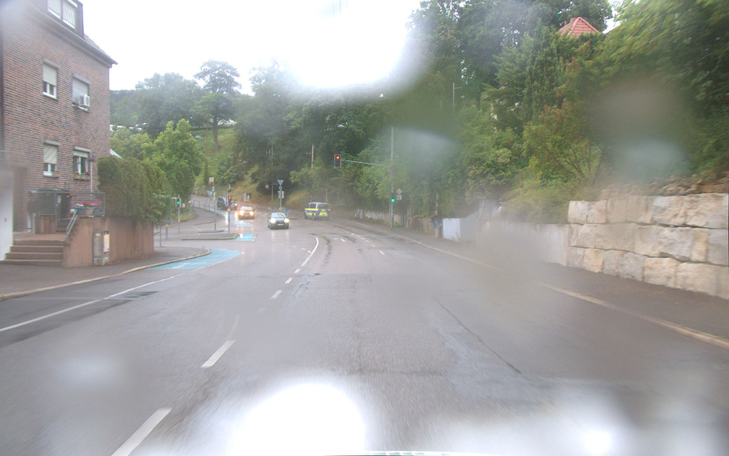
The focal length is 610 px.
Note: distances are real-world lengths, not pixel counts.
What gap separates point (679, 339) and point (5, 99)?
799 inches

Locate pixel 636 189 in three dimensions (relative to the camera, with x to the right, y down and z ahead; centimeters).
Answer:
(735, -91, 1693)

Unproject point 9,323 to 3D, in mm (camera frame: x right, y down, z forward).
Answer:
(-5567, 1462, 9446)

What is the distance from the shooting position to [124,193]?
22.6 m

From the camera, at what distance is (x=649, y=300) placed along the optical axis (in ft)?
38.9

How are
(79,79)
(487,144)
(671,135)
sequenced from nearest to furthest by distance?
1. (671,135)
2. (79,79)
3. (487,144)

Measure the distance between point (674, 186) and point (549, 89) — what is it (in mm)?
21182

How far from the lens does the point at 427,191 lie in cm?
5012

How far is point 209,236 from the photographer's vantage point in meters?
49.7

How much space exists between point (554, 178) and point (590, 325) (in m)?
16.8

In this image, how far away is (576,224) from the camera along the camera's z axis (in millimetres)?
19602

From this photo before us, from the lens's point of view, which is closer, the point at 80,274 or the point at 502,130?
the point at 80,274

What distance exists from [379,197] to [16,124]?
4399cm

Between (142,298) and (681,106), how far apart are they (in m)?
15.5

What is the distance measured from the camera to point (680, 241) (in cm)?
1366

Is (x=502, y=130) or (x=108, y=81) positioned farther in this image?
(x=502, y=130)

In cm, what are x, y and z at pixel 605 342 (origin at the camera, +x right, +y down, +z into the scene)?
(313, 151, 818)

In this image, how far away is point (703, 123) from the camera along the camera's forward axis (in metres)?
15.2

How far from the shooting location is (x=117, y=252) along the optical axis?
76.5 feet

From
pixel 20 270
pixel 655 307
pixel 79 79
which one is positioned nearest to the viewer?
pixel 655 307

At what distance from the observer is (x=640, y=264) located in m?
15.3

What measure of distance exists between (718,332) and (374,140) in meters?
66.2

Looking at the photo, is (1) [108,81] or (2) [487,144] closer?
(1) [108,81]
